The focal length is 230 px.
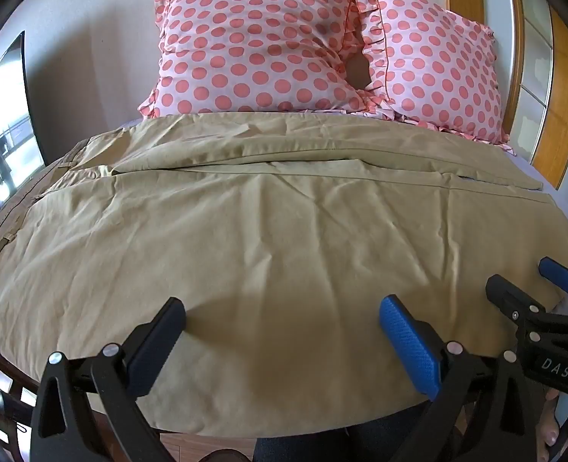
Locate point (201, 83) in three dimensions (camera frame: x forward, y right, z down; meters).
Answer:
(0.344, -0.149, -0.268)

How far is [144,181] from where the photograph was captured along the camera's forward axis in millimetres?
201

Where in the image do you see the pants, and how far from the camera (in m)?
[269,231], 0.156 m

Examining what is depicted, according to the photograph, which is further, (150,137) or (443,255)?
(150,137)

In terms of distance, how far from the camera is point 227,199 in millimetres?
184

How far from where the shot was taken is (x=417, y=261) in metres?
0.134

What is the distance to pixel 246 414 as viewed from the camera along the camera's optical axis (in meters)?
0.074

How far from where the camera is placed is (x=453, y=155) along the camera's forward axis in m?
0.274

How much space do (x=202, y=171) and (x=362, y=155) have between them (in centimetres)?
16.5

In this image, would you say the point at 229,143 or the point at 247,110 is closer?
the point at 229,143

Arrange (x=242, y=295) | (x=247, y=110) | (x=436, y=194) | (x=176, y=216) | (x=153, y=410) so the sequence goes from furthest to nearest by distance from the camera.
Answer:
(x=247, y=110) > (x=436, y=194) > (x=176, y=216) > (x=242, y=295) > (x=153, y=410)

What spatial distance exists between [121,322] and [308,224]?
0.448 feet

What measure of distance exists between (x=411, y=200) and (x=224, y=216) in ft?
0.521

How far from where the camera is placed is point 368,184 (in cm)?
19.9

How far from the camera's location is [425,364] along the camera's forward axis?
6.1 cm

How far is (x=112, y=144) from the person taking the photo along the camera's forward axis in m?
0.297

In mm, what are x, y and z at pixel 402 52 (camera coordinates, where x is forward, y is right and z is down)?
(344, 255, -386)

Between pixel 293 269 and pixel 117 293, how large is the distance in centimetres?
11.0
